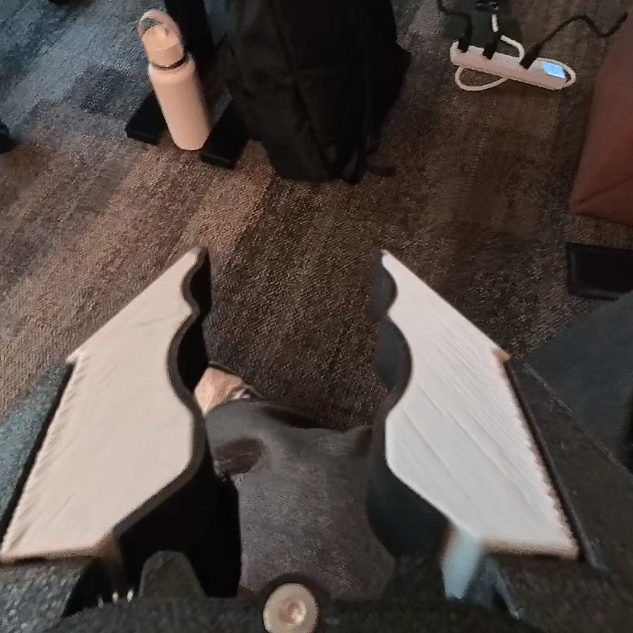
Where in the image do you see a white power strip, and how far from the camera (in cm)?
(515, 67), 106.6 cm

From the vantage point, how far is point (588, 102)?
3.594 ft

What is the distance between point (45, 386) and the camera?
85 millimetres

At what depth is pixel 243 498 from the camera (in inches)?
13.44

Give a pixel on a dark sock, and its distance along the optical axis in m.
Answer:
[284,466], 0.360 m

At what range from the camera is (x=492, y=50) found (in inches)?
41.17

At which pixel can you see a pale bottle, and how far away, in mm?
[174,80], 869 mm

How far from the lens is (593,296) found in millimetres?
886

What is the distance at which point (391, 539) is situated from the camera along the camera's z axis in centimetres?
7.8

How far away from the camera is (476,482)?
0.235 feet

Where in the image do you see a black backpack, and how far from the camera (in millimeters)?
(302, 36), 770 millimeters

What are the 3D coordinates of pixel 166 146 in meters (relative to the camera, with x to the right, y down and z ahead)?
(-0.336, -0.376, 1.045)

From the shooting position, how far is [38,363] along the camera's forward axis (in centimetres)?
84.1

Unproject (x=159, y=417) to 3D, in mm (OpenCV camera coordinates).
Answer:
(-26, 17, 79)
